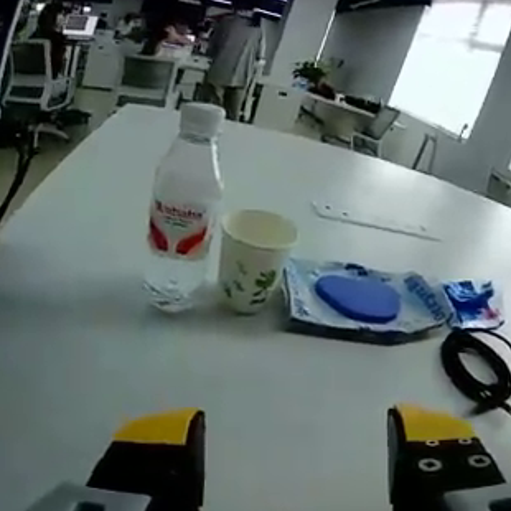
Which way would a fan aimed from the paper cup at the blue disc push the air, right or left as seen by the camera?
Right
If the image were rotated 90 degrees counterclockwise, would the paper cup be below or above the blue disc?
Below
